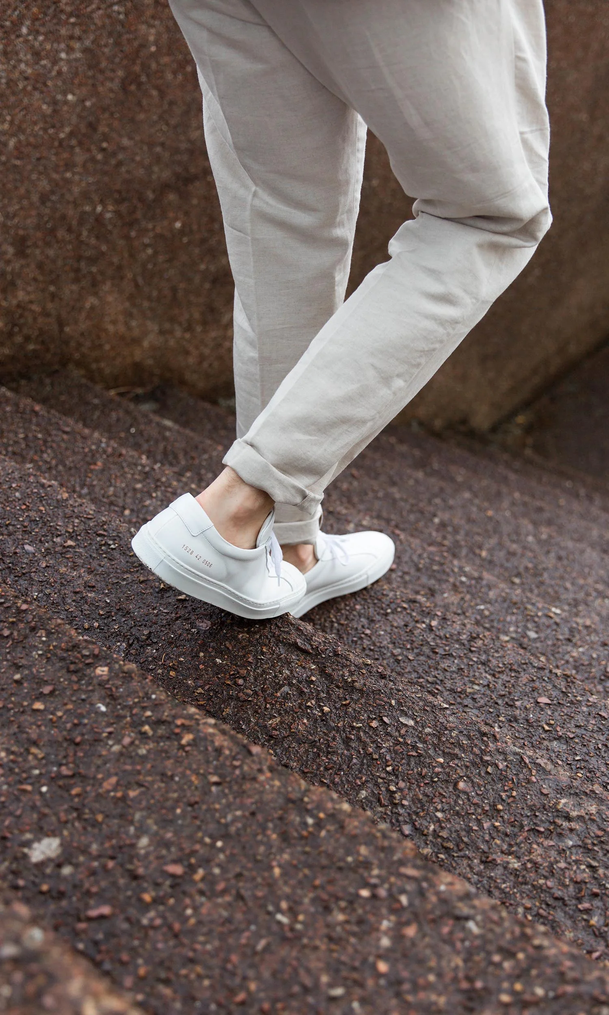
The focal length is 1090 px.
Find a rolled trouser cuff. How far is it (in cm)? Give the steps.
Pixel: (270, 478)
Endpoints: (227, 451), (317, 510)
Apparent size = sqrt((317 - 227)^2 + (510 - 451)^2) = 108 px
Actual size: about 12.8 cm
Distance from the camera = focal length * actual size / apparent size = 1090 * 12.8 / 108 = 129.2 cm
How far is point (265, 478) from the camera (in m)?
1.294
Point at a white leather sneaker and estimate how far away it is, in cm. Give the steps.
Pixel: (218, 562)
Endpoints: (141, 528), (299, 599)
Apparent size = sqrt((299 - 141)^2 + (599 - 528)^2) = 173 px
Actual size: about 22.2 cm
Distance from the camera = focal length * actual size / apparent size = 1090 * 22.2 / 173 = 139.9 cm
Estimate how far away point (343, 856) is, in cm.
113.9
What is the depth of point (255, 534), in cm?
138.1
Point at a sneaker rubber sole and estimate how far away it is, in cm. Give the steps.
Pixel: (202, 582)
Endpoints: (131, 545), (277, 616)
Apparent size = sqrt((277 - 131)^2 + (616 - 545)^2) = 162 px
Actual size: about 20.9 cm
Distance from the camera = focal length * actual size / apparent size = 1090 * 20.9 / 162 = 140.6 cm
